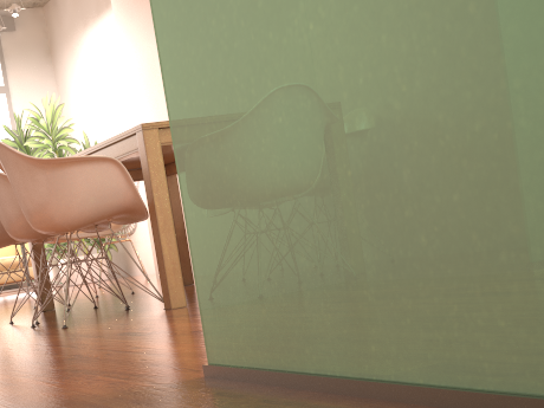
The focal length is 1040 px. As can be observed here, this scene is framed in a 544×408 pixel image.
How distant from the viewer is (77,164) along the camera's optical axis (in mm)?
4447

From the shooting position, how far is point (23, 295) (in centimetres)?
1085

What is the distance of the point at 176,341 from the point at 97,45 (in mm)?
8959

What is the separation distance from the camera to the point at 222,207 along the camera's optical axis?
1969 millimetres

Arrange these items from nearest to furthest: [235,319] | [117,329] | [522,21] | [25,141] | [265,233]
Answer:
[522,21] → [265,233] → [235,319] → [117,329] → [25,141]

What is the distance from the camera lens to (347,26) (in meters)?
1.55

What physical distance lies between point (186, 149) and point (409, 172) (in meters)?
0.71

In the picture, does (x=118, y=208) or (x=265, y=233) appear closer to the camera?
(x=265, y=233)

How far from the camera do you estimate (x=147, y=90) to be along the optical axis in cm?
875

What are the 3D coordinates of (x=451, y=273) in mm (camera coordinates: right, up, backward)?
(237, -94, -1407)

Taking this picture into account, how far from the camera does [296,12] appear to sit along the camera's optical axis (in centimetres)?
166

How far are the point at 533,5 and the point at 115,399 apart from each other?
3.75 ft

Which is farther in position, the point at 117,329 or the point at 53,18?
the point at 53,18

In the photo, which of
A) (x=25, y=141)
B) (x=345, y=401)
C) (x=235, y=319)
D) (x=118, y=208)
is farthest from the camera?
(x=25, y=141)

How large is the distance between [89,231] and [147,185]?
115cm

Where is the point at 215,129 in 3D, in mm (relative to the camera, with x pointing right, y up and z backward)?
(-105, 136, -1953)

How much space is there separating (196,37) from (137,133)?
2.63m

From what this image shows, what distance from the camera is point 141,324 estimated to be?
12.8 feet

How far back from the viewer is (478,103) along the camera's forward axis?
1.33 meters

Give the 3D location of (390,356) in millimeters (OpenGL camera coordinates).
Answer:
(176, -226, -1549)

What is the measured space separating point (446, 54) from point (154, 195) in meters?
3.23

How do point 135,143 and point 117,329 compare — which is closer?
point 117,329

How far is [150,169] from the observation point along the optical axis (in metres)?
4.51
